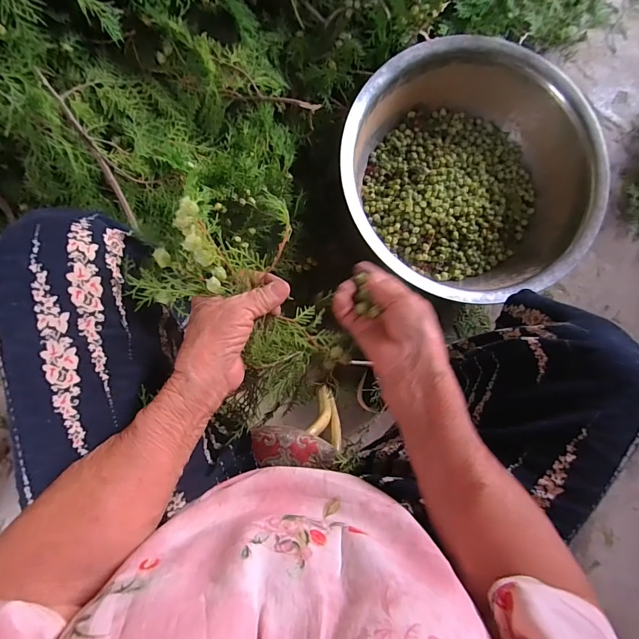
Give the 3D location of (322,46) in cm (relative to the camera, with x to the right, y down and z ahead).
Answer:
(0.6, -46.3, 64.6)

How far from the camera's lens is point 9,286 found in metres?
0.27

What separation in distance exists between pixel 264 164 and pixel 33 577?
55.7 centimetres

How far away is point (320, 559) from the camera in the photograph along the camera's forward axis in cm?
24.5

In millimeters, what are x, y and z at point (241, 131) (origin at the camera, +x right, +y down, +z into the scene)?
(-127, -306, 620)

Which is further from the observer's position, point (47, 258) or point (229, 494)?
point (229, 494)

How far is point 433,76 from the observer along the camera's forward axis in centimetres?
69.3

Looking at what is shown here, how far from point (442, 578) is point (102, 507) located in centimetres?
22.8

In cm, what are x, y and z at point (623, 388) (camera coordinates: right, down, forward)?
(24.4, 5.6, 30.6)

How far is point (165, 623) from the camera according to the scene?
192mm

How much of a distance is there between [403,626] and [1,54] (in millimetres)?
655

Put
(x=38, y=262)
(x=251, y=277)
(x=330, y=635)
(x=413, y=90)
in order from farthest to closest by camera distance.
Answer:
(x=413, y=90)
(x=251, y=277)
(x=38, y=262)
(x=330, y=635)

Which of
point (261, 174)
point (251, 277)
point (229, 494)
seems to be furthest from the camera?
point (261, 174)

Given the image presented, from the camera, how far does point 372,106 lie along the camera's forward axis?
658mm

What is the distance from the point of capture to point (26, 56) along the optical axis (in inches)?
17.34

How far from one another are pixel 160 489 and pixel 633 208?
955 mm

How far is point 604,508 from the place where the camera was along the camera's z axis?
0.77 metres

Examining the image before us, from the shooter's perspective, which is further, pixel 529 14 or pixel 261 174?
pixel 529 14

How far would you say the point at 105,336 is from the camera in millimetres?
295

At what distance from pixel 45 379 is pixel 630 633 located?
1.11 meters

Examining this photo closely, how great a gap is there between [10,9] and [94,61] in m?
0.12

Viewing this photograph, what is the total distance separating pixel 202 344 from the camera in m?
0.30
